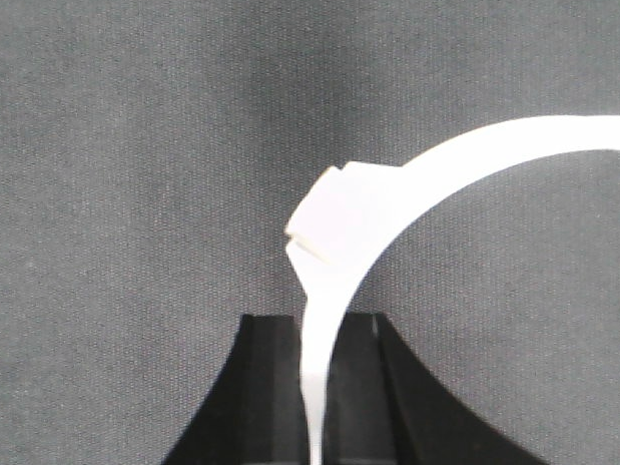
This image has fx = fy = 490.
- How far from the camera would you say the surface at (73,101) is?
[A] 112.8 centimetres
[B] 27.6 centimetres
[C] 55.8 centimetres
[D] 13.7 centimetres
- [B]
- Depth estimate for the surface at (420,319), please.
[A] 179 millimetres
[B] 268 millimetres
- [B]
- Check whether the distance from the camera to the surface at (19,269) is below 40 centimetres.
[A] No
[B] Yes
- [B]
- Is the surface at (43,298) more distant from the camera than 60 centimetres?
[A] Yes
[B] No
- [B]
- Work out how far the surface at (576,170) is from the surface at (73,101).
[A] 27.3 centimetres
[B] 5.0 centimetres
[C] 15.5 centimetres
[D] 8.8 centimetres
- [A]
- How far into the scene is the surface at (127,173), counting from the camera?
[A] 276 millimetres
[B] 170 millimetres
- [A]
